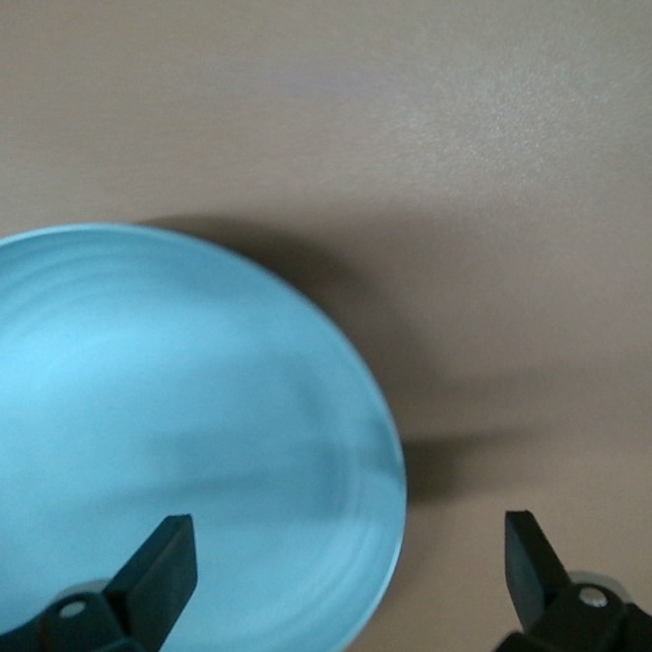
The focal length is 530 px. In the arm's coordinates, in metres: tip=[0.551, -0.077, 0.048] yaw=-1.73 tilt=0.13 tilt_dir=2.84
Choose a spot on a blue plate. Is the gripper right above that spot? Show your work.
Blue plate: pixel (152, 436)
Spot straight below the gripper: (359, 457)
Error right in the image ≈ -0.082 m
Error up in the image ≈ 0.007 m
Image right, in the arm's axes = (cos(yaw), sin(yaw)) = (cos(-1.73), sin(-1.73)) = (-0.159, -0.987)
Image up, in the arm's axes = (-sin(yaw), cos(yaw)) = (0.987, -0.159)
Move = error right × image right + error up × image up = -0.082 × (-0.159, -0.987) + 0.007 × (0.987, -0.159) = (0.020, 0.080) m
Target = tip + move = (0.551, -0.077) + (0.020, 0.080) = (0.571, 0.003) m
Distance to move = √(0.020² + 0.080²) = 0.082 m
Lined up (within 0.02 m)? 0.082 ≥ 0.02, so no
